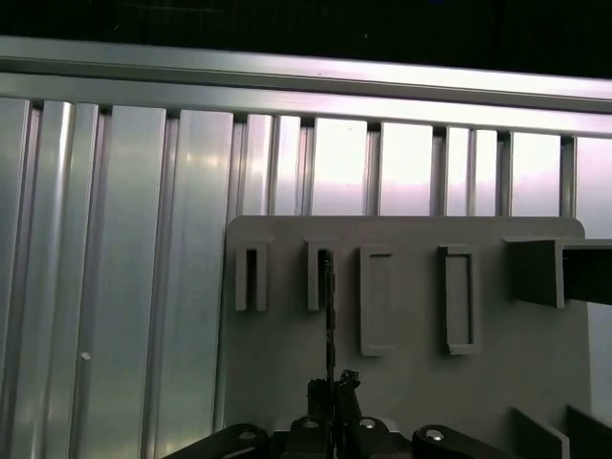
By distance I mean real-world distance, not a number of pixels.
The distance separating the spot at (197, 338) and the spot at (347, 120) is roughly 6 inches.
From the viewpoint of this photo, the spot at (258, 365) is 8 inches away.
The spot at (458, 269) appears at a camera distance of 8 inches.
